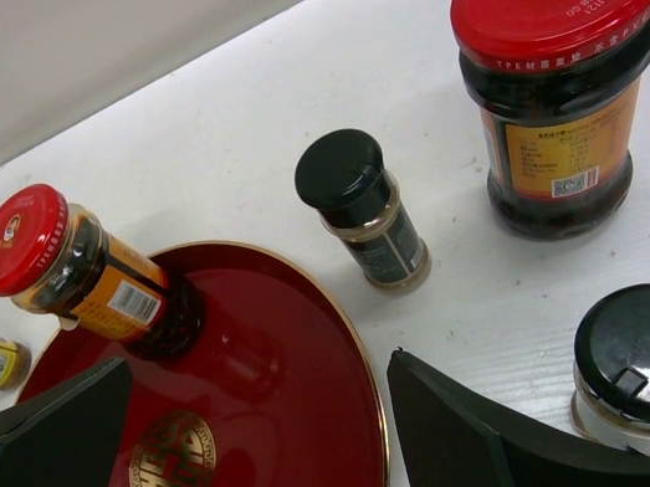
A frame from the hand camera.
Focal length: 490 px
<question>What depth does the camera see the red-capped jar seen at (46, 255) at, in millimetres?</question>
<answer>Approximately 242 mm.</answer>
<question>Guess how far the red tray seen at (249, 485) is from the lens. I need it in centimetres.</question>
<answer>Its depth is about 28.6 cm.</answer>
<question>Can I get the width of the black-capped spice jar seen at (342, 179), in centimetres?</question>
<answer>It measures about 3.6 cm.</answer>
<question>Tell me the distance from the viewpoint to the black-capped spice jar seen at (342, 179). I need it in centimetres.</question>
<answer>Close to 21.0 cm.</answer>
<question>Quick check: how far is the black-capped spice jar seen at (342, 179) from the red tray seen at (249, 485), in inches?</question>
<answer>Estimated: 7.2 in.</answer>
